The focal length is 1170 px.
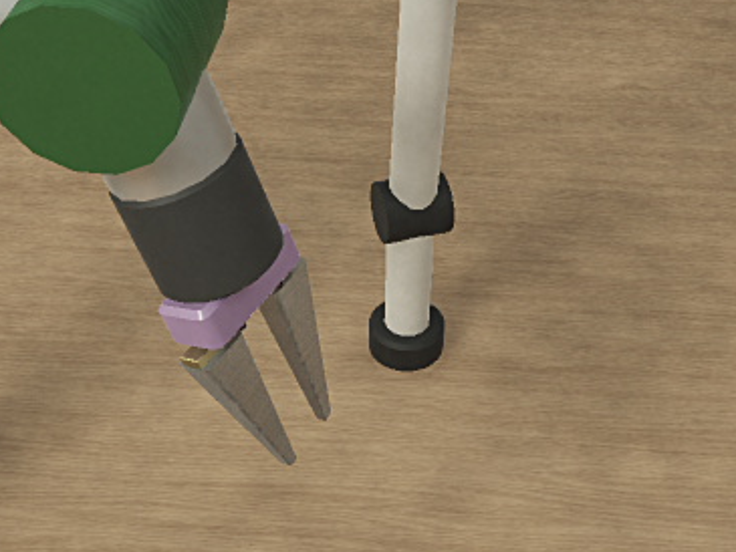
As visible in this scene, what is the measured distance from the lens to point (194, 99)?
542mm

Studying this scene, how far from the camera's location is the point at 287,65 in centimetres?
144.0

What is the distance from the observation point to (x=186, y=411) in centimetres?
103.0

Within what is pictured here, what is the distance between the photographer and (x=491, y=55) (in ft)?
4.799
